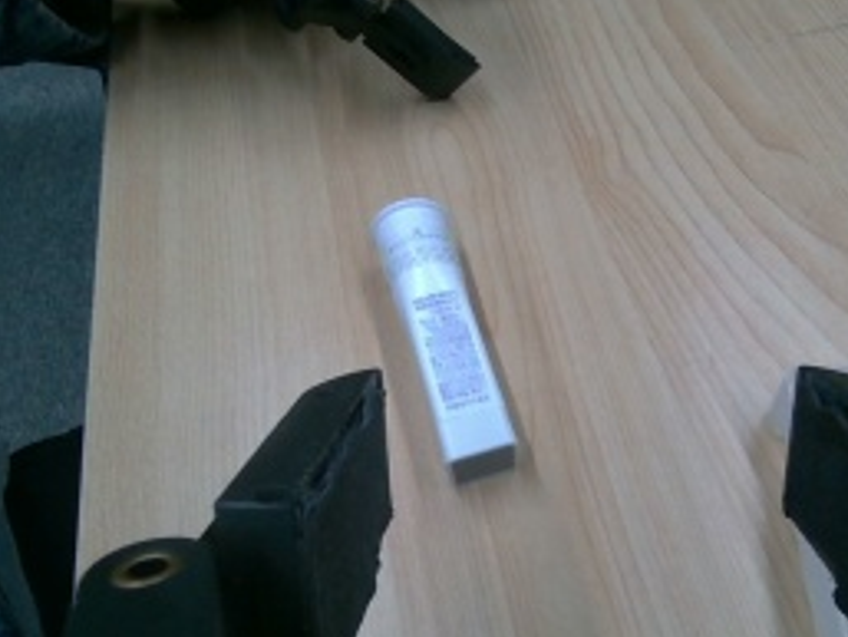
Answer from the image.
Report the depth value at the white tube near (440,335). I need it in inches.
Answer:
About 8.0 in
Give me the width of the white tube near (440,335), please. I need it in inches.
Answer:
About 0.8 in
